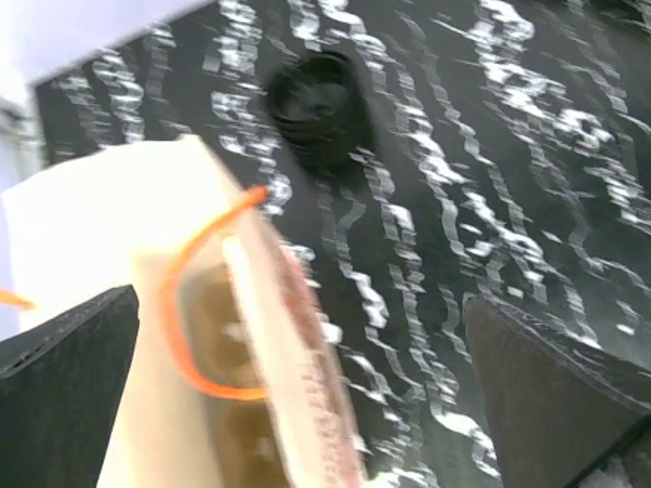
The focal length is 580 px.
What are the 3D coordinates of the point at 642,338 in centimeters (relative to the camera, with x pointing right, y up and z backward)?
(25.9, -7.7, -47.8)

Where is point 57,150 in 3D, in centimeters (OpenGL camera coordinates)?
(-30.9, 10.7, -65.0)

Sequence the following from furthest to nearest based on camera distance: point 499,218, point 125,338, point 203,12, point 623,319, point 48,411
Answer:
point 203,12 > point 499,218 > point 623,319 > point 125,338 > point 48,411

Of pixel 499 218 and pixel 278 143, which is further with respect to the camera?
pixel 278 143

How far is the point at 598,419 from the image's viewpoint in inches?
3.35

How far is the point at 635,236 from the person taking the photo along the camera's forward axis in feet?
1.643

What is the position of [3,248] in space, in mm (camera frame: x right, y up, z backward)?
(-347, -5, -610)

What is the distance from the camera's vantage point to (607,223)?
508 mm

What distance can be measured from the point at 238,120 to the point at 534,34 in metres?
0.313

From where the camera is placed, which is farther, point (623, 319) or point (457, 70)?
point (457, 70)

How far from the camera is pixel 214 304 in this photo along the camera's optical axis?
0.523 metres

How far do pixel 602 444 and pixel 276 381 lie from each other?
0.660 ft

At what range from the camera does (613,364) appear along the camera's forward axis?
9.8 centimetres

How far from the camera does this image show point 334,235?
0.555m

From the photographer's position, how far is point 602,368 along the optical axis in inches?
3.75

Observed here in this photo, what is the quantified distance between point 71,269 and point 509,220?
370 mm

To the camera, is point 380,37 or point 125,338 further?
point 380,37

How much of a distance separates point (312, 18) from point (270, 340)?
45.2 centimetres

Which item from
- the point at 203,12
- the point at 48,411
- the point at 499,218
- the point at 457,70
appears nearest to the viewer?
the point at 48,411

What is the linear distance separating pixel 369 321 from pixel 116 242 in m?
0.246

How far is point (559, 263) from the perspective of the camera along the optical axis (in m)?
0.507

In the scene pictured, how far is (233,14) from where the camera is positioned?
25.71 inches

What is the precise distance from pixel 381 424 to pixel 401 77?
13.27 inches
